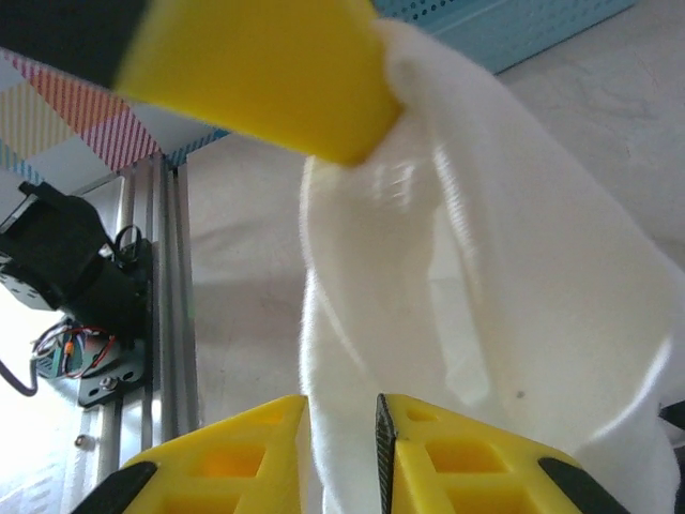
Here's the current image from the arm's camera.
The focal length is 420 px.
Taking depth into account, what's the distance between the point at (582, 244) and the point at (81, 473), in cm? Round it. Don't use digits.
Forty centimetres.

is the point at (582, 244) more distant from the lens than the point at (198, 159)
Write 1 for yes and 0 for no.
0

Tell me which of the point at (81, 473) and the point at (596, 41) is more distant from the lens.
The point at (596, 41).

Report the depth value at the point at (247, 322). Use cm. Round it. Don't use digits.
Thirty-eight centimetres.

